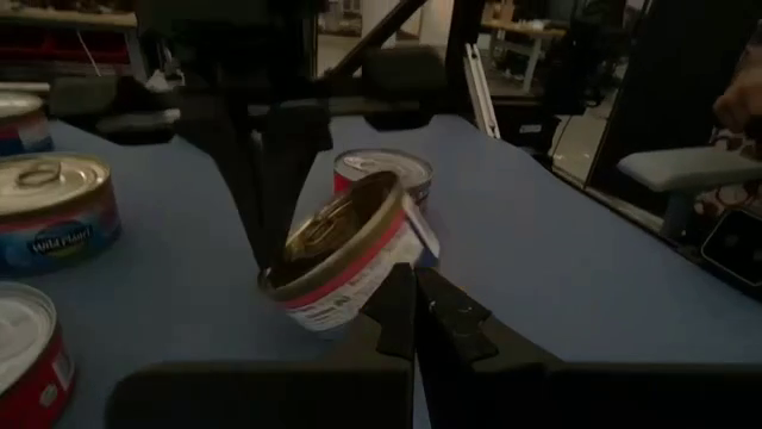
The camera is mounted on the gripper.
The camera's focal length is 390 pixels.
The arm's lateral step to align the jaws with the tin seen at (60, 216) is 0.193 m left.
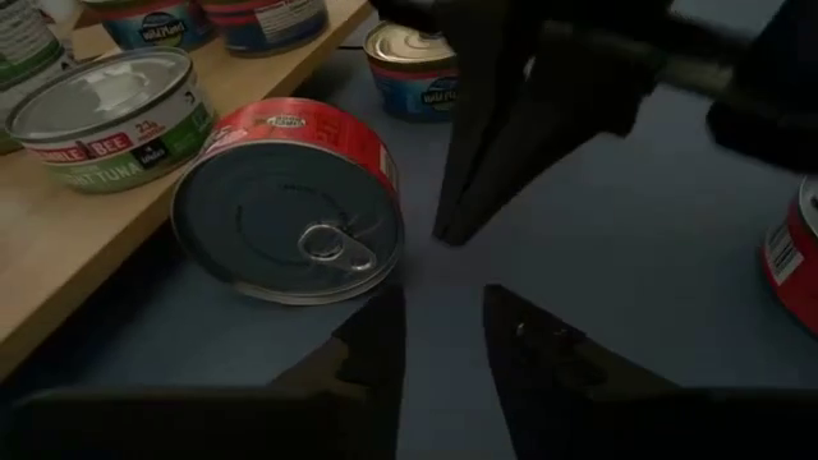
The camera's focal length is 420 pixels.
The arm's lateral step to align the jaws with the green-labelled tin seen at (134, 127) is 0.133 m left.
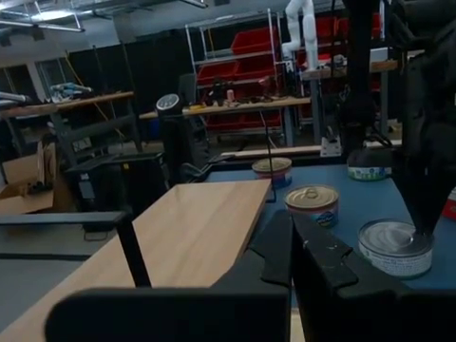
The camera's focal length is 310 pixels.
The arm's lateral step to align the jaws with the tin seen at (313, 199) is 0.058 m right.
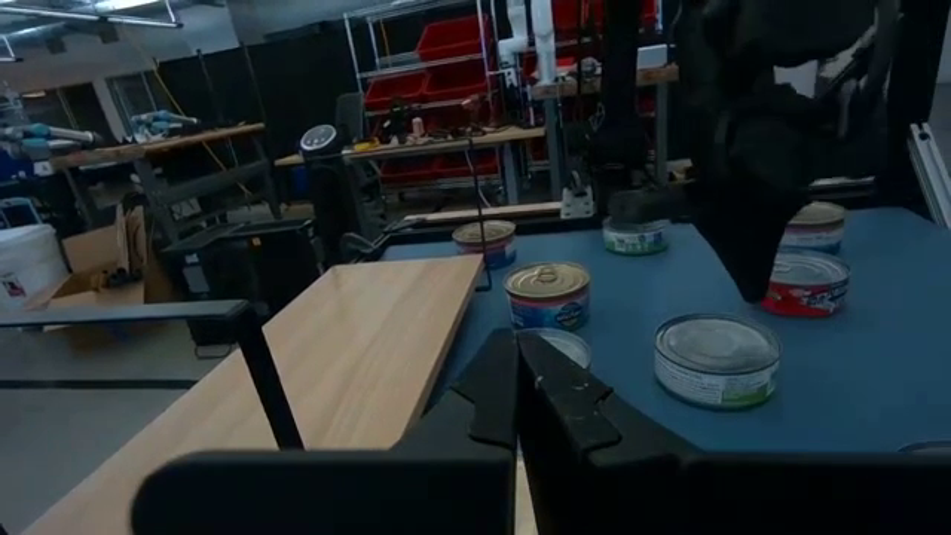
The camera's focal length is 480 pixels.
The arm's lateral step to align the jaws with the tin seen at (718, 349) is 0.158 m right.
